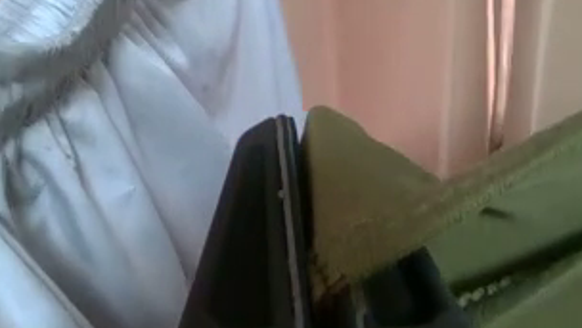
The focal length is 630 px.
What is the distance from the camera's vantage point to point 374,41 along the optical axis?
2.207ft

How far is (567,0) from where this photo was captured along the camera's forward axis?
2.494 feet

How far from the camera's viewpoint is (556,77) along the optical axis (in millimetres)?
820

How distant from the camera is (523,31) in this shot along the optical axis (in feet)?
2.49

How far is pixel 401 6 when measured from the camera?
666 mm

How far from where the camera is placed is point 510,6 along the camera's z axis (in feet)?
2.40
